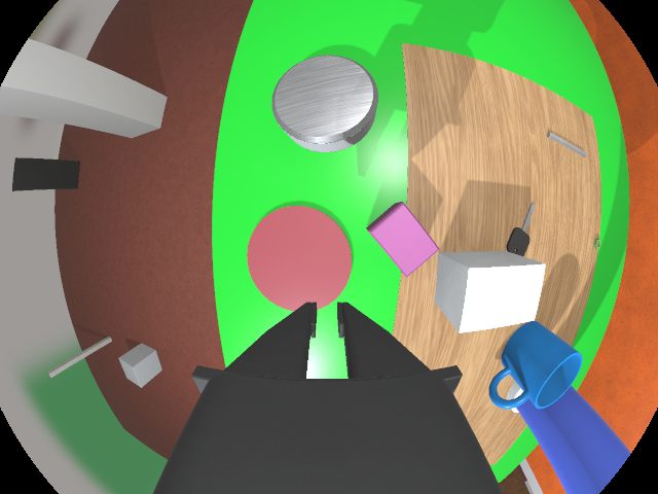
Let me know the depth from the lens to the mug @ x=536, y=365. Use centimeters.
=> Looks like 13.3 centimeters.
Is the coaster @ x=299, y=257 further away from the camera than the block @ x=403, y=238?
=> yep
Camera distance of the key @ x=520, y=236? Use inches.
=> The key @ x=520, y=236 sits about 6.7 inches away.
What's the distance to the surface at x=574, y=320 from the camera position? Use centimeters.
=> It's roughly 17.3 centimeters from the lens.
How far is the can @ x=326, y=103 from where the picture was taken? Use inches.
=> I'd say 5.8 inches.
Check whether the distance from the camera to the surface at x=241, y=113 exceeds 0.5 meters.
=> nope
